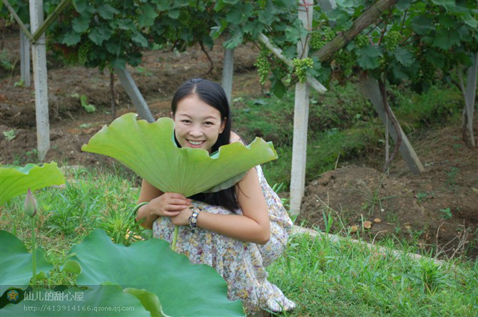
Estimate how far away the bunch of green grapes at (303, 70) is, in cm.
422.3
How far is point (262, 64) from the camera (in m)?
4.574
